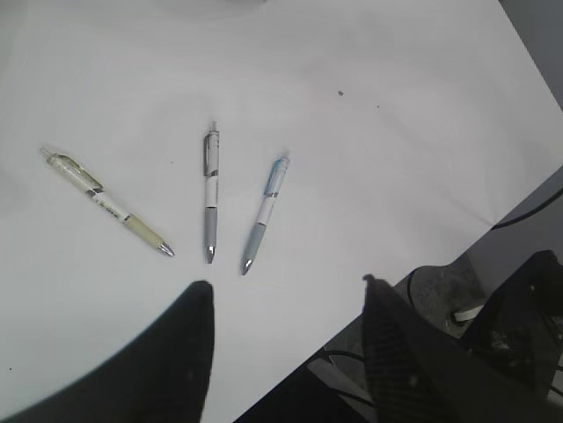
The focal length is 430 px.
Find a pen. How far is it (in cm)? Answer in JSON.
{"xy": [63, 163], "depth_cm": 38.8}
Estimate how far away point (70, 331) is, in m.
0.365
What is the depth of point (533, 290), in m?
0.551
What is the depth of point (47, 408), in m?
0.064
